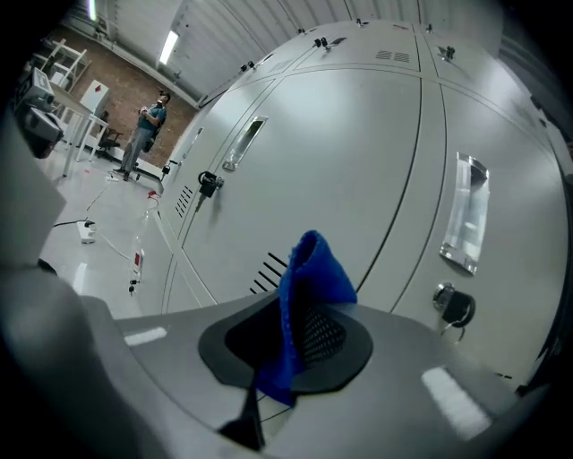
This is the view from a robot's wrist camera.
**Question:** The point at [210, 140] and the point at [334, 244]: which of them is farther from the lens?
**Answer:** The farther one is the point at [210, 140].

**Question:** Range to the point at [350, 213], in centimeters? Roughly is fine.
**Answer:** The camera is 11 centimetres from the point at [350, 213].

**Question:** how far apart the point at [210, 140] and the locker door at [359, 170]
In centimeters, please. Roughly is fine.
**Answer:** About 33 centimetres, straight-line.

**Question:** closer to camera: the point at [232, 163] or the locker door at [359, 170]?
**Answer:** The locker door at [359, 170], I think.

**Question:** What's the camera's distance to the point at [192, 307], in centimeters? Roughly is fine.
**Answer:** Roughly 18 centimetres from the viewpoint.

